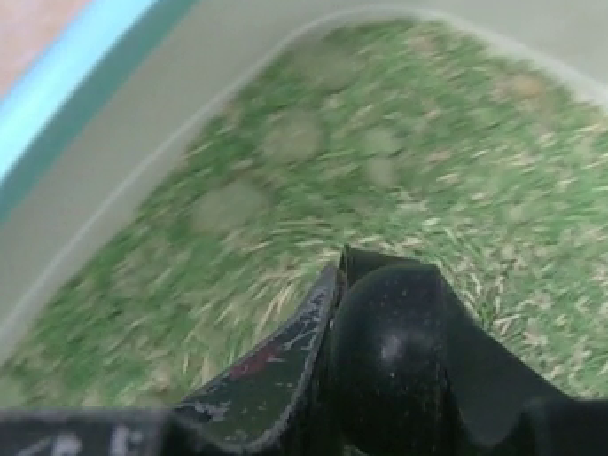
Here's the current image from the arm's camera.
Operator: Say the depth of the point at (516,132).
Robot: approximately 30.4 centimetres
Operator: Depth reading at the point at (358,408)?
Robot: approximately 9.8 centimetres
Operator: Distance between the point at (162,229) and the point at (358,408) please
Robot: approximately 20.2 centimetres
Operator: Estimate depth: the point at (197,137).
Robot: approximately 29.8 centimetres
